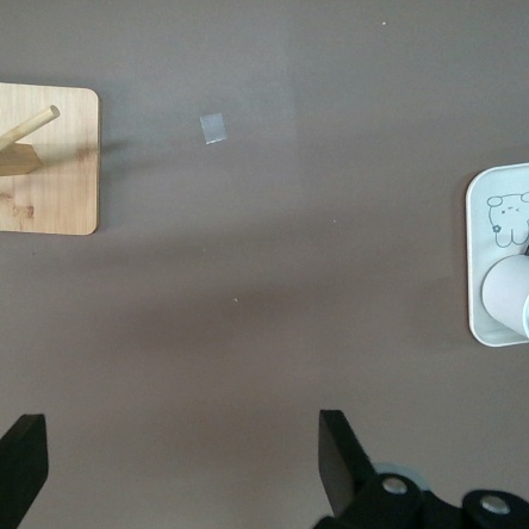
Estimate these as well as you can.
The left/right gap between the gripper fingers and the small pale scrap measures 0.007 metres right.
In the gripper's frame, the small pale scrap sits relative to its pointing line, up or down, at 0.169 metres up.
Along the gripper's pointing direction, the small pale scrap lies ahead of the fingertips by 0.361 metres.
